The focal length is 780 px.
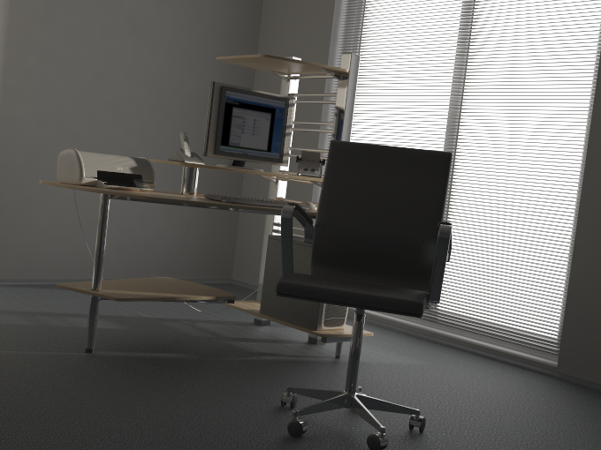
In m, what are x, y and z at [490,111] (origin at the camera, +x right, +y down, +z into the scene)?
(1.14, -0.68, 4.70)

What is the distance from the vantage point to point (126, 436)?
8.15ft

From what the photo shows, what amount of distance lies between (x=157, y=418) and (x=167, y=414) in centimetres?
6

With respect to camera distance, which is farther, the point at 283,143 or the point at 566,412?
the point at 283,143

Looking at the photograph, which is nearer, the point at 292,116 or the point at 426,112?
the point at 292,116

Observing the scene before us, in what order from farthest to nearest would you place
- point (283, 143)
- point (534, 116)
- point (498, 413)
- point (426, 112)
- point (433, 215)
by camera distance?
point (426, 112)
point (534, 116)
point (283, 143)
point (498, 413)
point (433, 215)

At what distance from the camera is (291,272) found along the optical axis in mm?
2796

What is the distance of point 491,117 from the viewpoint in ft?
15.4

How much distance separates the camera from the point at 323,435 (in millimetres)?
2724

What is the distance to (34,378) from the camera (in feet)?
9.82

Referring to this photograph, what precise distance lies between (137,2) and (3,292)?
2.14 meters

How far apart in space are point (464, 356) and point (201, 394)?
6.07 feet

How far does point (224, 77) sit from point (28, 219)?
1.82m

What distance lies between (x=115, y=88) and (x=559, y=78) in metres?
2.85

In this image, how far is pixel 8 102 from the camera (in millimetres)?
4813

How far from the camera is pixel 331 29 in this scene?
5.47 meters

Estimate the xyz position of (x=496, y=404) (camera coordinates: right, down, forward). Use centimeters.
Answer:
(85, 78, 342)

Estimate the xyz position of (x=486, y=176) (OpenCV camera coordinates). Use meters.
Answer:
(1.11, -0.29, 4.70)

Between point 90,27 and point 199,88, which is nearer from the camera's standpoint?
point 90,27

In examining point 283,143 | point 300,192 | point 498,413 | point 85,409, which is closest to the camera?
point 85,409

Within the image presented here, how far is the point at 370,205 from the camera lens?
3.03 m

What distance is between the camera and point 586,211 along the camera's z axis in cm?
403

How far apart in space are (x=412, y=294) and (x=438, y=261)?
0.54 feet
